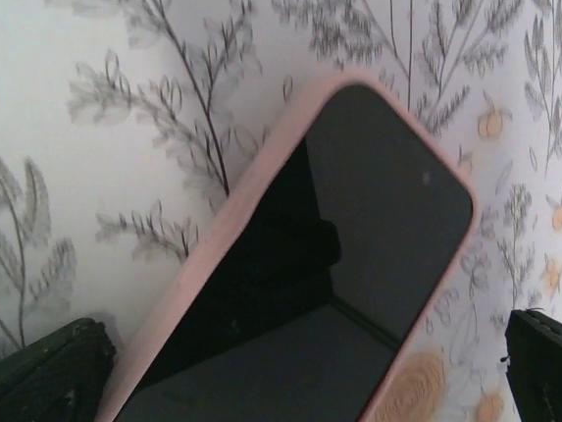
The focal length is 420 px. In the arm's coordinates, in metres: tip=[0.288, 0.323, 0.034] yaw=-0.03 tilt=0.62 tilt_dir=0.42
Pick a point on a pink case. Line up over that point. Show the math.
Pink case: at (309, 100)
Where the gripper would land: (270, 307)
Error right in the image ~ 0.014 m
Error up in the image ~ 0.053 m
Image right, in the arm's axes = (cos(yaw), sin(yaw)) = (cos(-0.03), sin(-0.03)) = (1.000, -0.030)
Image up, in the arm's axes = (-sin(yaw), cos(yaw)) = (0.030, 1.000)
Move = error right * image right + error up * image up = 0.014 * (1.000, -0.030) + 0.053 * (0.030, 1.000) = (0.016, 0.053) m
Target = tip + move = (0.288, 0.323) + (0.016, 0.053) = (0.304, 0.376) m
Length of the move = sqrt(0.016**2 + 0.053**2) = 0.055 m
Lined up before the move (within 0.02 m)? 0.055 >= 0.02, so no
